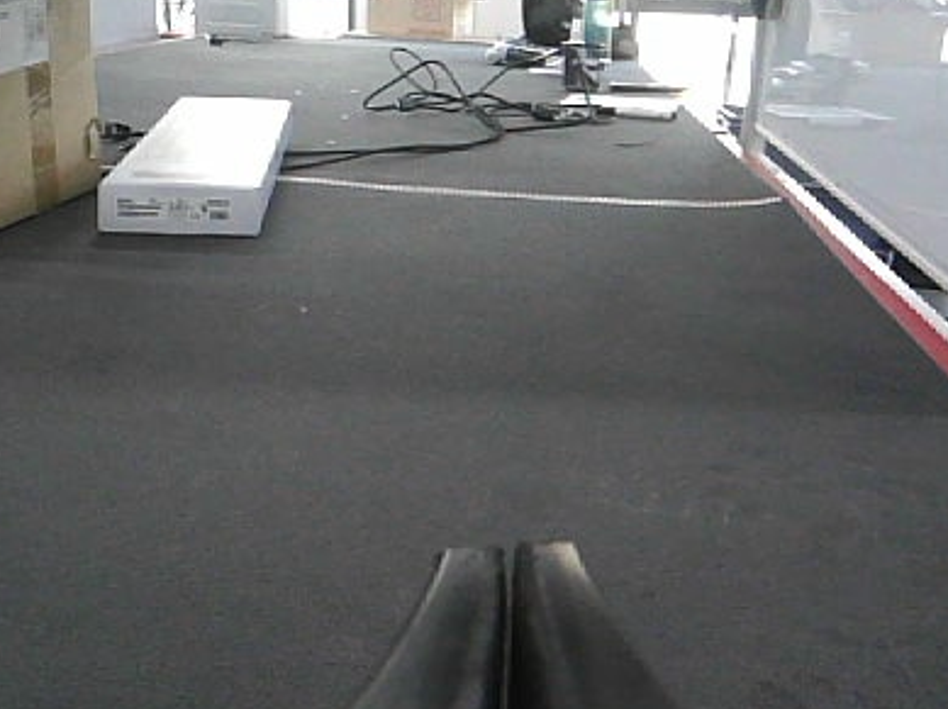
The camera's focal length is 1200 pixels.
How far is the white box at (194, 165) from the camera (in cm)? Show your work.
Actual span ≈ 14.4 cm
Edges: (121, 163), (277, 168)
Apparent span = sqrt((277 - 121)^2 + (168 - 163)^2) = 156 px
Distance = focal length * actual span / apparent span = 1200 * 14.4 / 156 = 110.8 cm
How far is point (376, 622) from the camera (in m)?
0.49
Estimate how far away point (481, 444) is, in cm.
67.4
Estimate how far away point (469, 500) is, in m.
0.60
